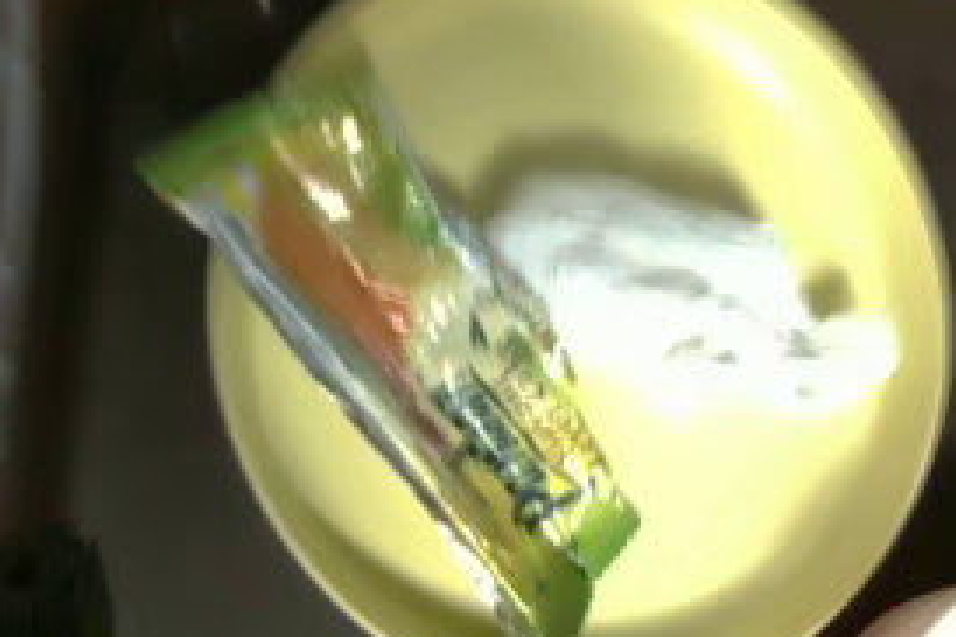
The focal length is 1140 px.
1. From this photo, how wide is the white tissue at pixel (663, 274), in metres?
roughly 0.047 metres
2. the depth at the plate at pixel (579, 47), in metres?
roughly 0.293 metres
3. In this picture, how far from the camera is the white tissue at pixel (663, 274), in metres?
roughly 0.264 metres
